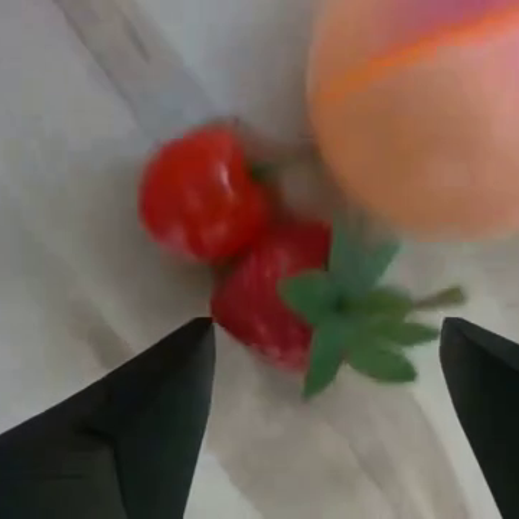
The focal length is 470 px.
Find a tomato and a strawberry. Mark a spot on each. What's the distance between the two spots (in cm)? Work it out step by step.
Tomato: at (203, 202), depth ≈ 9.0 cm
Strawberry: at (303, 304), depth ≈ 9.8 cm
Offset in the image plane ≈ 2.8 cm
Depth offset = 9.8 - 9.0 = 0.8 cm
Total distance = sqrt(offset in the image plane^2 + depth offset^2) = sqrt(2.8^2 + 0.8^2) = 2.9 cm
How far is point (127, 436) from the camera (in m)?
0.060
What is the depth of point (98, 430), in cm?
5.9
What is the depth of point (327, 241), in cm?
10.1
